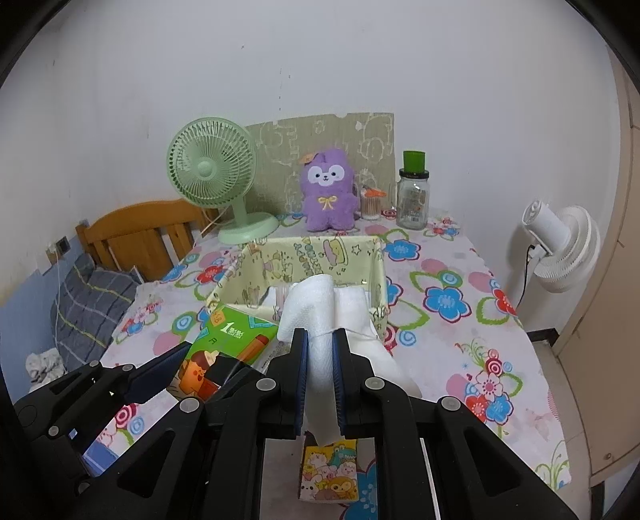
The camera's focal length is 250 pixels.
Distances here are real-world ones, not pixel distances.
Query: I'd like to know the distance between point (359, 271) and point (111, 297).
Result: About 96.5 cm apart.
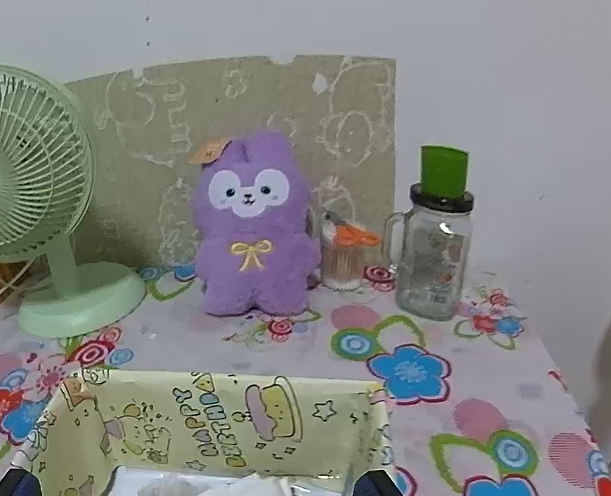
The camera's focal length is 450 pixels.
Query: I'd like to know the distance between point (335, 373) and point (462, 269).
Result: About 19.0 cm apart.
